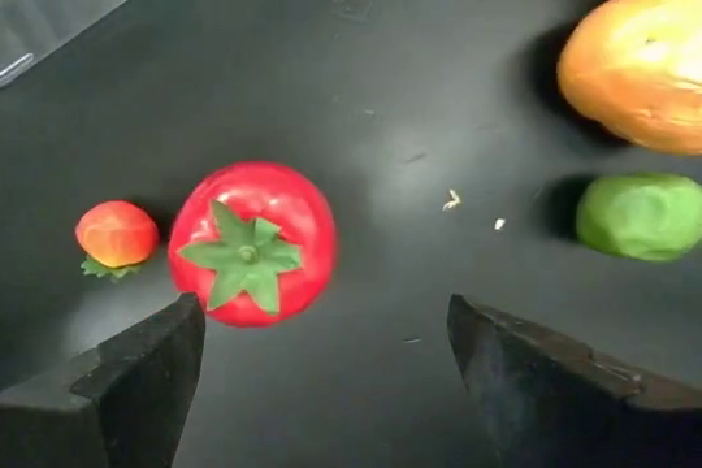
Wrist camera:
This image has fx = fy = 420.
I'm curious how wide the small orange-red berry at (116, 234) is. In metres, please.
roughly 0.03 metres

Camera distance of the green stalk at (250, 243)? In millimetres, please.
roughly 153 millimetres

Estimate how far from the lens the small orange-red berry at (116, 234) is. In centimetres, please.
roughly 18 centimetres

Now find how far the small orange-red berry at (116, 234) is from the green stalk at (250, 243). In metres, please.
roughly 0.06 metres

